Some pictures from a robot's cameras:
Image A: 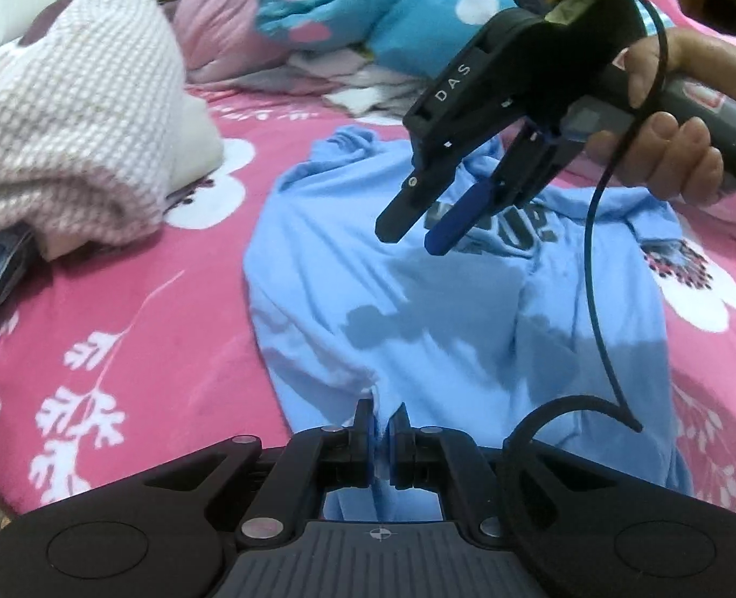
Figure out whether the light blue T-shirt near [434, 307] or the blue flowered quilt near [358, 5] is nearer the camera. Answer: Measured from the camera, the closer of the blue flowered quilt near [358, 5] and the light blue T-shirt near [434, 307] is the light blue T-shirt.
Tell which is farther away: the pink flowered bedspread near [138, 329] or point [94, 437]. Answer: Ranking the pink flowered bedspread near [138, 329] and point [94, 437] by depth, the farther comes out as the pink flowered bedspread near [138, 329].
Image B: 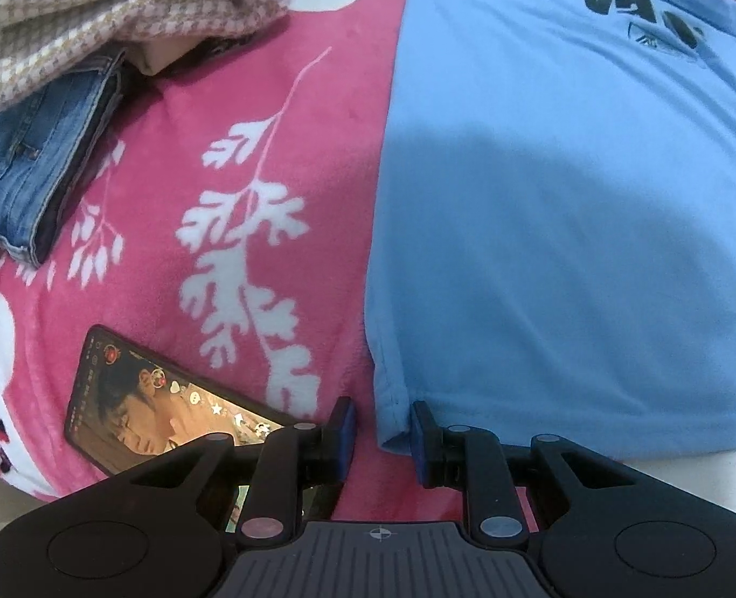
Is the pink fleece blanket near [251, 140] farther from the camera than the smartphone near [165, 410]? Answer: yep
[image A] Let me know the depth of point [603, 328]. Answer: Point [603, 328] has a depth from the camera of 25.2 centimetres.
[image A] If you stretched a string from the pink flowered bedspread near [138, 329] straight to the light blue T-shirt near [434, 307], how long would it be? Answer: The pink flowered bedspread near [138, 329] and the light blue T-shirt near [434, 307] sit about 19.0 centimetres from each other.
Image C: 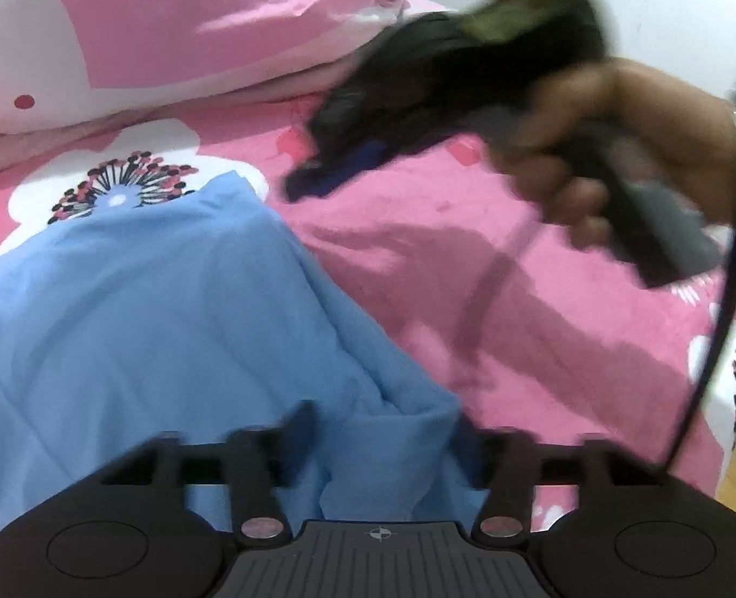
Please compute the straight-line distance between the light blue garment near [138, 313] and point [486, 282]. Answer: The real-world distance between the light blue garment near [138, 313] and point [486, 282] is approximately 20.0 centimetres.
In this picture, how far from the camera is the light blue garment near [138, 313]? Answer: The camera is separated from the light blue garment near [138, 313] by 17.5 centimetres.
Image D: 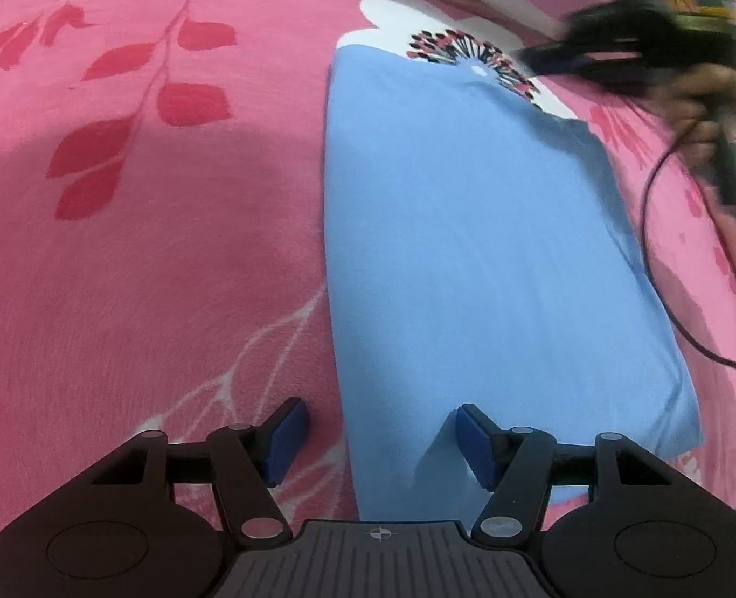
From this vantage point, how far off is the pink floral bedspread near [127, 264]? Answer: The distance from the camera to the pink floral bedspread near [127, 264] is 14.6 centimetres.
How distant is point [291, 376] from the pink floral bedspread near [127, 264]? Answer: The vector from the pink floral bedspread near [127, 264] to point [291, 376] has a length of 8.4 centimetres.
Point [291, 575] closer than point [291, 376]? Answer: yep
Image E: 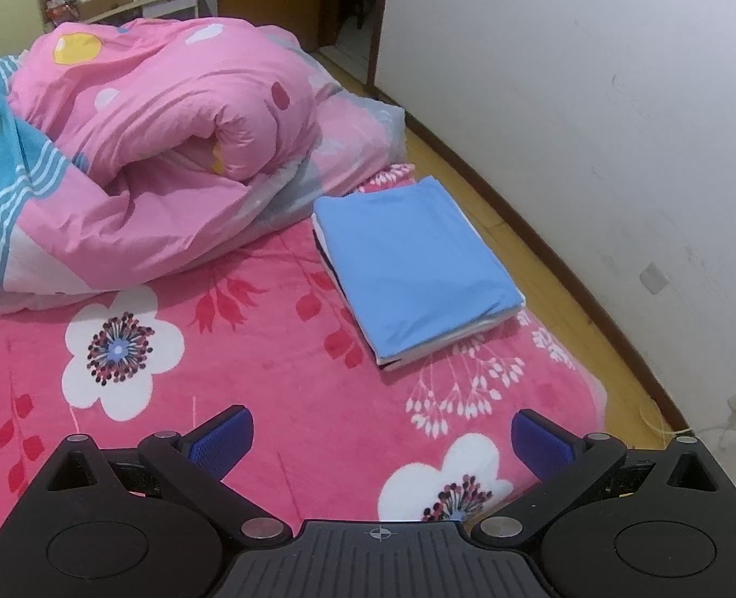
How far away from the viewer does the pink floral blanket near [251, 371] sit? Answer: From the lens, the pink floral blanket near [251, 371] is about 57.4 centimetres away.
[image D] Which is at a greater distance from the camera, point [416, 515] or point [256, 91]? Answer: Ranking point [416, 515] and point [256, 91] by depth, the farther comes out as point [256, 91].
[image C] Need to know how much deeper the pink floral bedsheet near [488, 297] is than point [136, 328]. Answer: The difference in camera distance, the pink floral bedsheet near [488, 297] minus point [136, 328], is 6.5 centimetres.
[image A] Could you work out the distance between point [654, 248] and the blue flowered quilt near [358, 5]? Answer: The vector from point [654, 248] to the blue flowered quilt near [358, 5] has a length of 44.0 centimetres.
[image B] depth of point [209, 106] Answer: The depth of point [209, 106] is 18.9 centimetres.
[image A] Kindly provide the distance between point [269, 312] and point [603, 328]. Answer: Point [269, 312] and point [603, 328] are 22.3 centimetres apart.
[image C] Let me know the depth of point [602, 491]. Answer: In camera coordinates, point [602, 491] has a depth of 6.1 centimetres.
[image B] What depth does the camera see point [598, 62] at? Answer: Measured from the camera, point [598, 62] is 16.6 centimetres away.
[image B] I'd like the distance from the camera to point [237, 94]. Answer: Judging by eye, point [237, 94] is 18.9 centimetres from the camera.
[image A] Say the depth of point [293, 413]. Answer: The photo places point [293, 413] at a depth of 19.9 centimetres.
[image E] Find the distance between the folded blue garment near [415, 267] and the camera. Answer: The camera sees the folded blue garment near [415, 267] at a depth of 56.9 centimetres.
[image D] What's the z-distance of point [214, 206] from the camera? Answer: The depth at point [214, 206] is 16.9 centimetres.
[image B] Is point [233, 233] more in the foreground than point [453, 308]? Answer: nope
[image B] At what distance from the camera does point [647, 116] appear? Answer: The camera sees point [647, 116] at a depth of 15.3 centimetres.
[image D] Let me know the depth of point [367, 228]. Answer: Point [367, 228] is at a depth of 17.8 centimetres.
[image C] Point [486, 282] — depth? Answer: Point [486, 282] lies at roughly 24.3 centimetres from the camera.
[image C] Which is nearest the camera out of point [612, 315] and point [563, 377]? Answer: Between point [612, 315] and point [563, 377], the one closer to the camera is point [563, 377].
